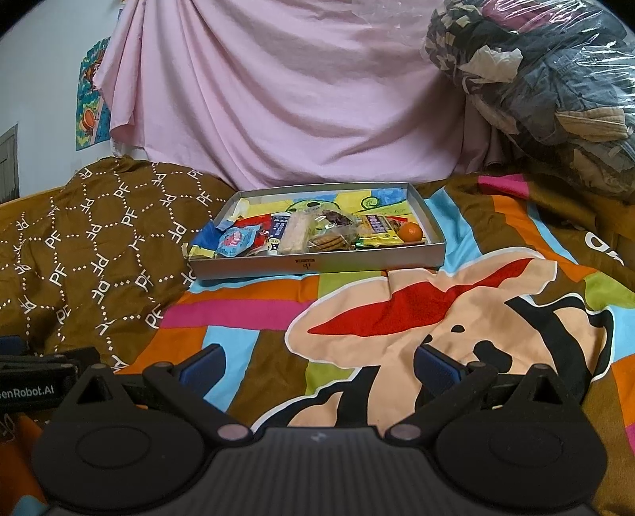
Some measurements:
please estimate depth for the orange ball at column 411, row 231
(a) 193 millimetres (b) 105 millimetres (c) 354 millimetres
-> c
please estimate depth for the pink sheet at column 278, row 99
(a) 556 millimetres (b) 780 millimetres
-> a
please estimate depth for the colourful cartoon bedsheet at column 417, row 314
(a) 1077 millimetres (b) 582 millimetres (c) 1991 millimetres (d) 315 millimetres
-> d
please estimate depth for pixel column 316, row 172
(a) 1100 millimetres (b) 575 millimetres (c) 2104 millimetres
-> b
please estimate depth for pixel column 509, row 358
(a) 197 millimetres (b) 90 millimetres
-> a
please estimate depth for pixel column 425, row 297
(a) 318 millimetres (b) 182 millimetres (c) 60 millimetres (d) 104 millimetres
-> a
